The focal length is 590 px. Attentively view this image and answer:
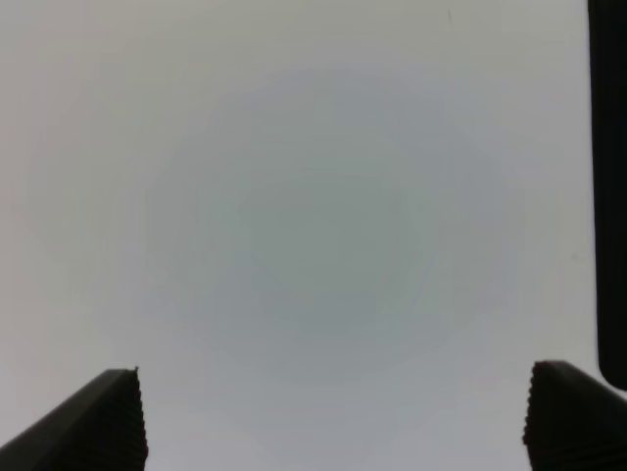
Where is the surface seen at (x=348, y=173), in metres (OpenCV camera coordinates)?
(0.015, -0.034, 0.302)

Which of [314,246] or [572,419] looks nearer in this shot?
[572,419]

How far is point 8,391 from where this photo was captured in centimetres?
32.0

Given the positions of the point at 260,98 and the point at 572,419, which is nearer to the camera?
the point at 572,419

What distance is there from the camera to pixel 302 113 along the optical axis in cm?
30.1

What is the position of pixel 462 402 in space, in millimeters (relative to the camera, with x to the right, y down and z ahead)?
(75, 85, 310)

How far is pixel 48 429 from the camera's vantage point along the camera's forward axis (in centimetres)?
9.5

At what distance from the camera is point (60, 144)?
0.301m

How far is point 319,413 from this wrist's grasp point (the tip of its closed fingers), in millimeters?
195

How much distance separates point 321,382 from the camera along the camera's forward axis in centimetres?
31.0

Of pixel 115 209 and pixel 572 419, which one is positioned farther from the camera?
pixel 115 209

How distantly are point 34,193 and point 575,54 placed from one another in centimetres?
27.9

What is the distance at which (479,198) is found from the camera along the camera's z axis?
0.996ft

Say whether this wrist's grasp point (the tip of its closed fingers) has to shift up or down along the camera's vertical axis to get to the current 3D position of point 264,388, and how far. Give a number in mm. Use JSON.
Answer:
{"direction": "down", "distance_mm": 47}

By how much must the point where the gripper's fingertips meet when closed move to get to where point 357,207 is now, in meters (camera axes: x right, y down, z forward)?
(0.016, -0.046, 0.180)

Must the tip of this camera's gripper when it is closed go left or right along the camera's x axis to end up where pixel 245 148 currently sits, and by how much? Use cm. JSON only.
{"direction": "left", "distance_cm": 4.1}

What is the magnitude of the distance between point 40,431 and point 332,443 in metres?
0.233

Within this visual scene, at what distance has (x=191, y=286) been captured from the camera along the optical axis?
30.7 centimetres

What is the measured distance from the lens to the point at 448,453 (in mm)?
312

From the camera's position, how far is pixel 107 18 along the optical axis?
0.987ft

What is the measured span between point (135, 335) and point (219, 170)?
0.097 metres

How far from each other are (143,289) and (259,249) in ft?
0.208

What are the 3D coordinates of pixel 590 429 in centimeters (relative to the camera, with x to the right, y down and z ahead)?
(4.4, 3.0, 9.6)

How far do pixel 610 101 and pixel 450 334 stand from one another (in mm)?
139

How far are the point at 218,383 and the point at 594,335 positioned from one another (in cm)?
19.4
